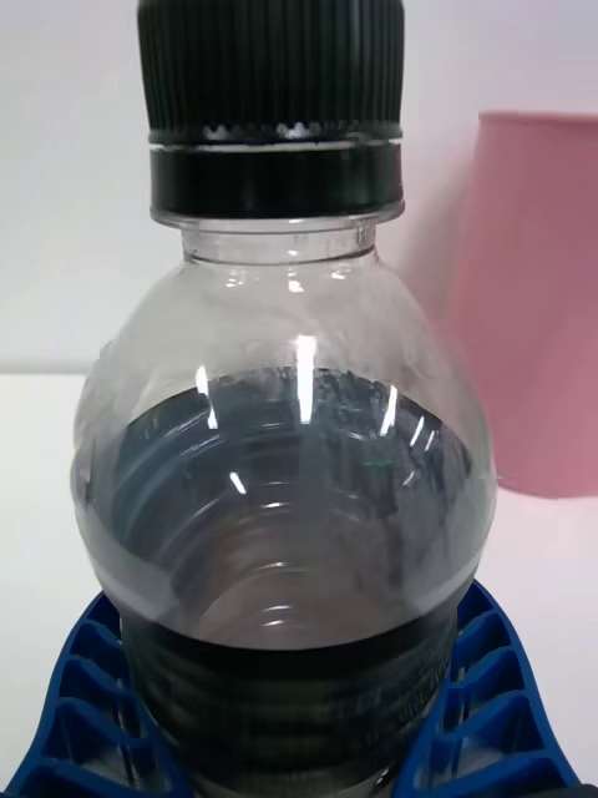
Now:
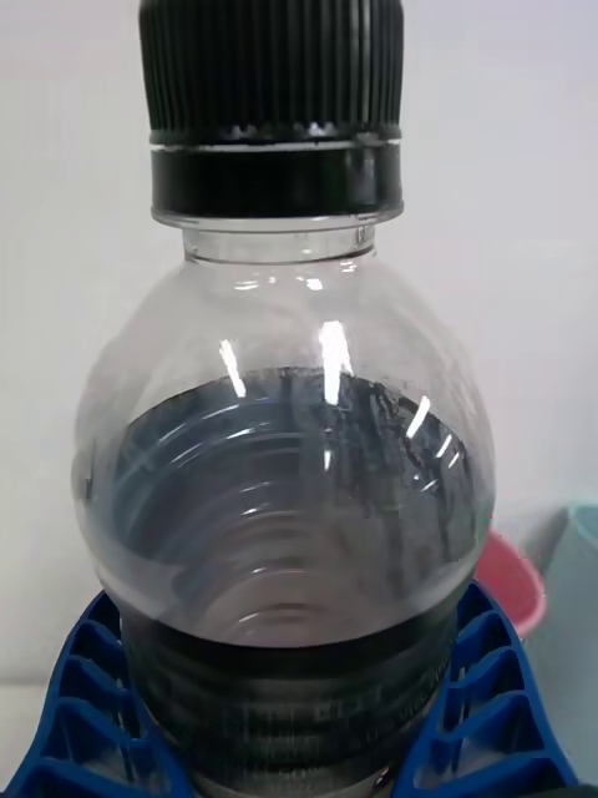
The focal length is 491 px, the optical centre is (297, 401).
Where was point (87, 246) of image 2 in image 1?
out of view
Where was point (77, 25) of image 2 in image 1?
out of view
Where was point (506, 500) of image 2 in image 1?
out of view
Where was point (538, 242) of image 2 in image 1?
out of view
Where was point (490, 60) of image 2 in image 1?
out of view
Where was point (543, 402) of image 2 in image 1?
out of view
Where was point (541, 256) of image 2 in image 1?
out of view
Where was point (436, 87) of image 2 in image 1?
out of view
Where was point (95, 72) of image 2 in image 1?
out of view
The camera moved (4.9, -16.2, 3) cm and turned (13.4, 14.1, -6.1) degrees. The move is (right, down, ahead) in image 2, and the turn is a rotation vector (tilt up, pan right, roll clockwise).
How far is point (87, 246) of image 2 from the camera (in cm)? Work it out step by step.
Match in image 1: out of view, so can't triangulate
Depth by eye ≈ 30.3 cm
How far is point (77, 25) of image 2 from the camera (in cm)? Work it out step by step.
Match in image 1: out of view, so can't triangulate
Depth by eye ≈ 26.5 cm
